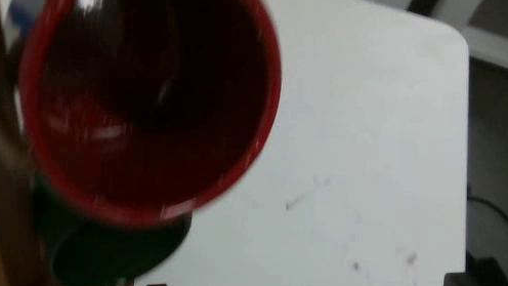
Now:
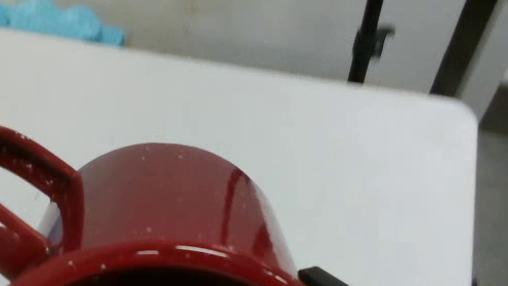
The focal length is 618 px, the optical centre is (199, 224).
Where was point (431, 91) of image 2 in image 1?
hidden
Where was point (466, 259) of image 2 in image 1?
[464, 162]
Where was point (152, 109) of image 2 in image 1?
out of view
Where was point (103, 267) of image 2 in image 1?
moved
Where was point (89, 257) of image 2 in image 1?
moved
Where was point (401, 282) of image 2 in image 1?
[408, 176]
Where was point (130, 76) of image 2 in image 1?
out of view
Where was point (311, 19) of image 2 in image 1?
out of view
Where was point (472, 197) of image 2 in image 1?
[467, 111]
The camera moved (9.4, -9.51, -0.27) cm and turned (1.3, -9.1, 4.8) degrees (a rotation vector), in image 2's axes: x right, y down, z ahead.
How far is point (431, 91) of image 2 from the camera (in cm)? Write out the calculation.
Match in image 1: hidden, so can't triangulate
Estimated depth ≈ 115.6 cm
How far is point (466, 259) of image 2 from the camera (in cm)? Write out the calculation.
Match in image 1: (464, 162)
Lens distortion: small
Corrected for the turn = (464, 162) rotated by (-1.3, 9.1, -4.8) degrees = (583, 143)
Parallax in x = 583 − 466 = 117 px
Pixels from centre = 583 − 199 = 384 px
Depth = (focal length × move right − pixels from centre × move ahead) ÷ parallax = (618 × 9.4 − 384 × (-0.27)) ÷ 117 = (5809.2 − (-103.68)) ÷ 117 = 5912.88 ÷ 117 = 50.5 cm
